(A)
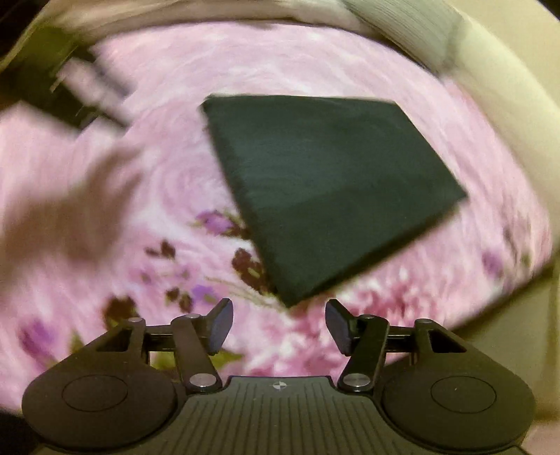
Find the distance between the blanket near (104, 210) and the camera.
204 mm.
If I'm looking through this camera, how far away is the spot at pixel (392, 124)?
334 mm.
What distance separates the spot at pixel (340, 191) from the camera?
255 mm.
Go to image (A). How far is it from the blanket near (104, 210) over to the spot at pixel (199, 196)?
91 mm.
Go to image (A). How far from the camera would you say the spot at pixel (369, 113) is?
332 mm.
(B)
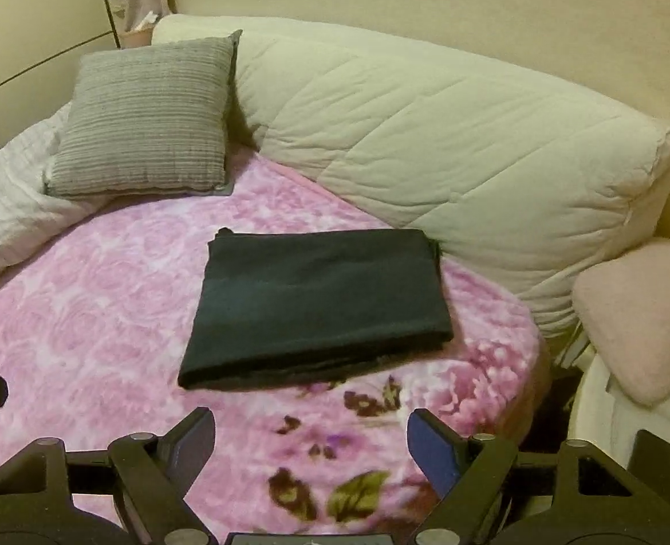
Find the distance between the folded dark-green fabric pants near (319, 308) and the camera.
527 mm.
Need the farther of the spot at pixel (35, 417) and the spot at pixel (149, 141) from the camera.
The spot at pixel (149, 141).
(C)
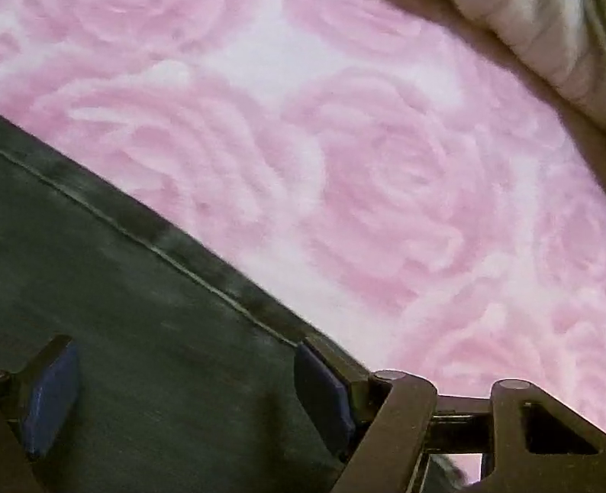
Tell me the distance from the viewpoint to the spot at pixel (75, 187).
191 mm.
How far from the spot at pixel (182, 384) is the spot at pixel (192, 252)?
51 mm.
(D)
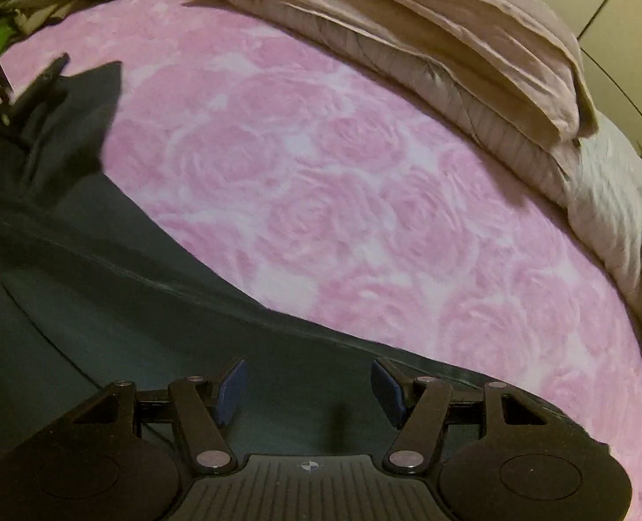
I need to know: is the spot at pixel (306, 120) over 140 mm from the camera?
Yes.
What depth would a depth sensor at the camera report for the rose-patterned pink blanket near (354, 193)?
270 mm.
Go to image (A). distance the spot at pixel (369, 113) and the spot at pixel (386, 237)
206 mm.
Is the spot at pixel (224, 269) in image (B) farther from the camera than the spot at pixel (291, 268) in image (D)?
Yes.
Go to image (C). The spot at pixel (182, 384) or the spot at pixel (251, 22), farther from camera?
The spot at pixel (251, 22).
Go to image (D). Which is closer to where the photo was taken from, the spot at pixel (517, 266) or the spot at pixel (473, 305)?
The spot at pixel (473, 305).
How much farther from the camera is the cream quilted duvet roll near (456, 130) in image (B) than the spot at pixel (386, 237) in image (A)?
301 mm.
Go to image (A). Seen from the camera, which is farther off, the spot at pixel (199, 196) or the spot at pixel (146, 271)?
The spot at pixel (199, 196).
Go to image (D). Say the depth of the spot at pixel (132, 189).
209 mm.
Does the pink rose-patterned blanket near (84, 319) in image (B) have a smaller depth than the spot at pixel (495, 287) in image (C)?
No.
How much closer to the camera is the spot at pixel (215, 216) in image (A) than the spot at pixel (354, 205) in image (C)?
42 mm.
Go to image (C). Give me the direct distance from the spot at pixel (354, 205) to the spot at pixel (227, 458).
129 mm.
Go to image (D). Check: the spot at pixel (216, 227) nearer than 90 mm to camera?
No.
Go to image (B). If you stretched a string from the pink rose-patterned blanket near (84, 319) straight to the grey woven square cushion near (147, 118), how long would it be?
425 mm.
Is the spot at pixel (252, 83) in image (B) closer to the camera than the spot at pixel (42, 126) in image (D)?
No.
